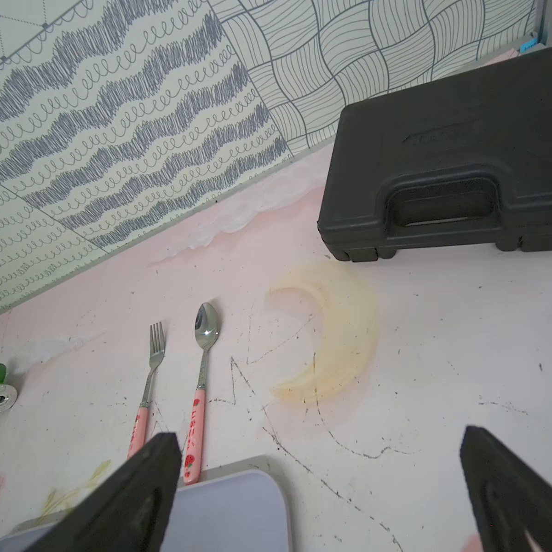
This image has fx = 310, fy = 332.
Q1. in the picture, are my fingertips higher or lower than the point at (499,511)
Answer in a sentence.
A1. The fingertips are higher in the picture.

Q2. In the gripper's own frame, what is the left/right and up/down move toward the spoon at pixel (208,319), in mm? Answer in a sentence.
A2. It's 135mm to the left and 130mm down in the gripper's frame.

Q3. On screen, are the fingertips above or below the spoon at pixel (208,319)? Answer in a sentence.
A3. In the picture, the fingertips are below the spoon at pixel (208,319).

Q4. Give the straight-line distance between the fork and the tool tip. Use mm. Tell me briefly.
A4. 392mm from the fingertips.

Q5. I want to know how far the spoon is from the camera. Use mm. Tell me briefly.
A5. Depth: 379mm.

